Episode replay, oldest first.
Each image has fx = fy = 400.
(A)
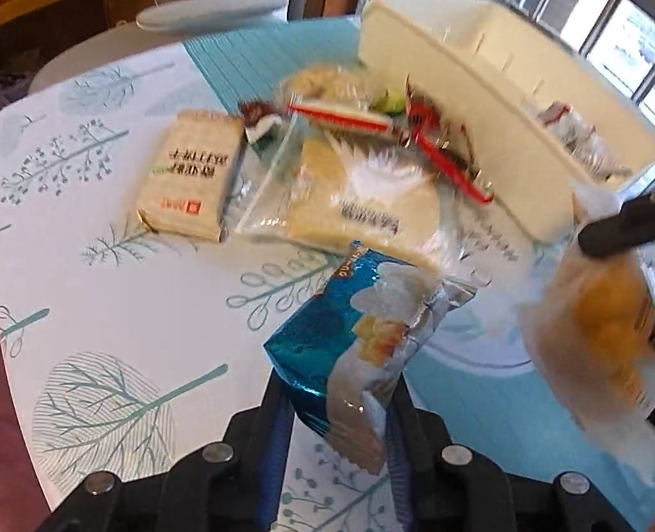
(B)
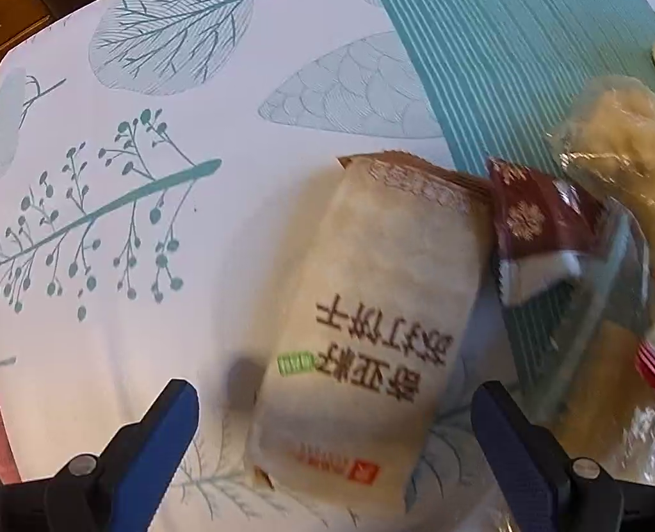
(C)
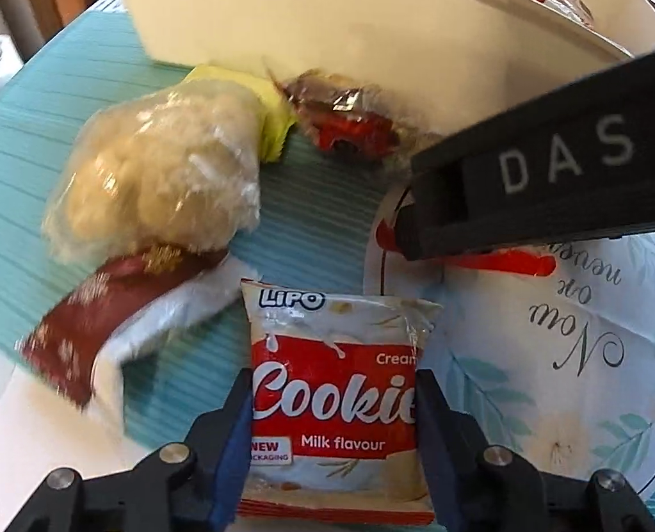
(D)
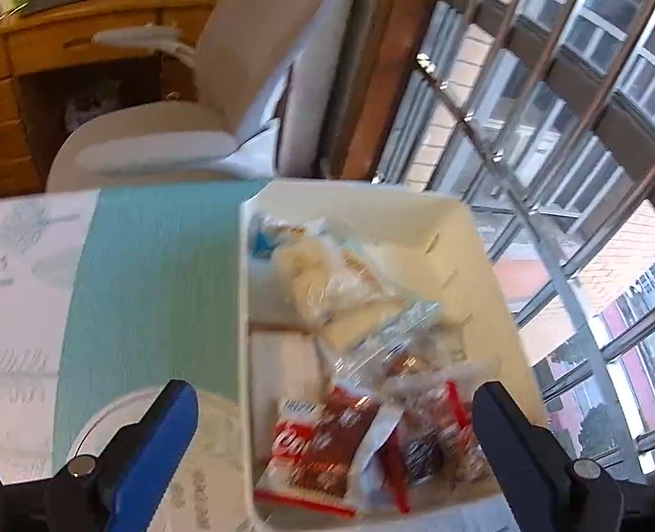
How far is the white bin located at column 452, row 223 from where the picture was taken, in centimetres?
Approximately 43 centimeters.
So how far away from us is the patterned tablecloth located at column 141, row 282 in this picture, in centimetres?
Approximately 39 centimeters.
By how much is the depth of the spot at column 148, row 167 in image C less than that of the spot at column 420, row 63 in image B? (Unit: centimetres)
4 centimeters.
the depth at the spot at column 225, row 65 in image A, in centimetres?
Approximately 37 centimeters.
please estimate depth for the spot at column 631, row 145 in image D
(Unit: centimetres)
Approximately 33 centimeters.
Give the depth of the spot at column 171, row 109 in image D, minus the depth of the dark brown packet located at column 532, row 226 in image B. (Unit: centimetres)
79 centimeters.
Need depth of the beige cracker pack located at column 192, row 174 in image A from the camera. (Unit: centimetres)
Approximately 26 centimeters.
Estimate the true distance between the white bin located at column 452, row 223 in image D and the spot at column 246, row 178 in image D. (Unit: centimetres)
Approximately 35 centimeters.
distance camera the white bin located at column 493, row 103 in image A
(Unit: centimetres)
Approximately 28 centimeters.
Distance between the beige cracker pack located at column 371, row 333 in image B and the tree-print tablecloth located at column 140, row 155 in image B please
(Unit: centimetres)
Approximately 12 centimeters.
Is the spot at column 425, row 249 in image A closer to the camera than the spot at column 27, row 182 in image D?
Yes.
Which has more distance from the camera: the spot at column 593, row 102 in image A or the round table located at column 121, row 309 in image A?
The spot at column 593, row 102 in image A.
